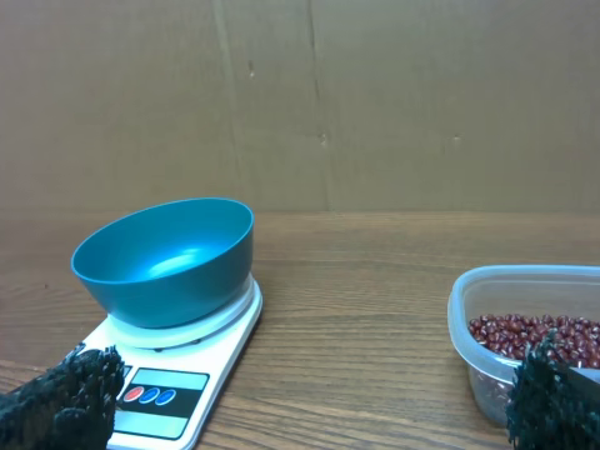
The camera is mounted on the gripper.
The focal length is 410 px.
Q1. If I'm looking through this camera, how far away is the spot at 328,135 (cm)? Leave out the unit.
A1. 60.4

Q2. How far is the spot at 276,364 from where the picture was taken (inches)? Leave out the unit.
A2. 14.1

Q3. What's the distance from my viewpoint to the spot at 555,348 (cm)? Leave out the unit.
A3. 27.2

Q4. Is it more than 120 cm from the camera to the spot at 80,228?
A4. no

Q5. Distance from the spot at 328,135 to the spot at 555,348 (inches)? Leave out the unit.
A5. 16.5

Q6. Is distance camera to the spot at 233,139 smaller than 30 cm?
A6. no

